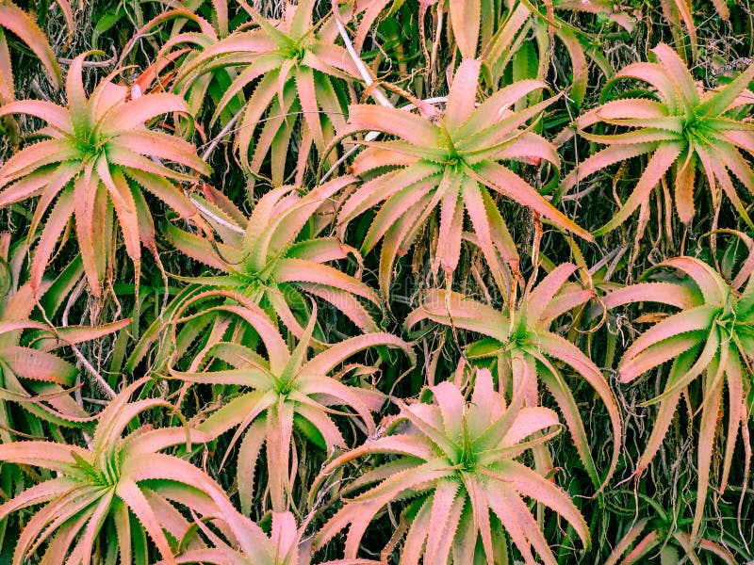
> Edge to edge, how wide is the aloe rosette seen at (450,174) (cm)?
49.7 cm
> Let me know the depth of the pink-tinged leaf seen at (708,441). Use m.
2.533 m
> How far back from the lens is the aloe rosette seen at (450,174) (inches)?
96.3 in
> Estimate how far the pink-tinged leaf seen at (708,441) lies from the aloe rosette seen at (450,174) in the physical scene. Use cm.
77.9 cm
